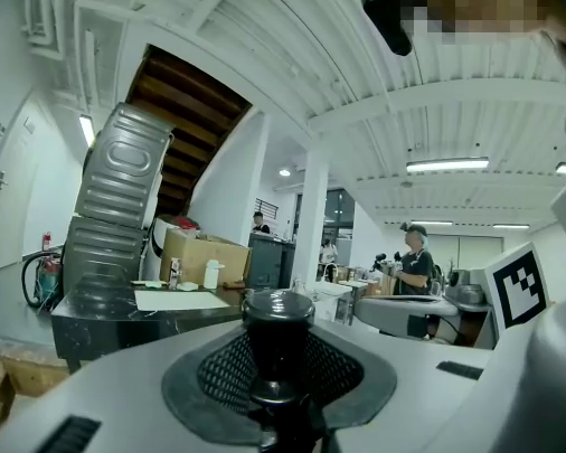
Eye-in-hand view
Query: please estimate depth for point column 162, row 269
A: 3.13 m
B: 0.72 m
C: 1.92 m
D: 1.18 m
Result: D
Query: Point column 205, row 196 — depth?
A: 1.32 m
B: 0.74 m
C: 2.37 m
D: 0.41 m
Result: C
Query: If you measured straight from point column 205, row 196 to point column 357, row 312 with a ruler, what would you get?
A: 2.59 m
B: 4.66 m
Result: A
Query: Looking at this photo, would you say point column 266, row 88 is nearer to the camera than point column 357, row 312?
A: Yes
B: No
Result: B
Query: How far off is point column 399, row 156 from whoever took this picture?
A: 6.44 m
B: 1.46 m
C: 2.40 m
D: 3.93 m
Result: C
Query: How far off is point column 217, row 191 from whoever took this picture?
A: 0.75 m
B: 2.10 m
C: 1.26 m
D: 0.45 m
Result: B
